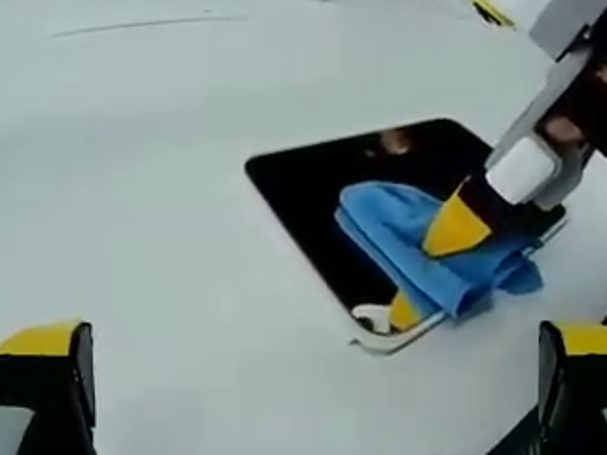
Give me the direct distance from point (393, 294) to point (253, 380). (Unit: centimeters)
The distance is about 9.3cm.
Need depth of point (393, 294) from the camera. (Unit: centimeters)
I'd say 22.5cm.
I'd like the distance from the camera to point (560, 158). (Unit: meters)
The depth is 0.143m.
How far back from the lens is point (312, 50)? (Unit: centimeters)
It's 49.1cm away.
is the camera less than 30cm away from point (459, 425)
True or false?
true
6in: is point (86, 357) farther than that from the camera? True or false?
false
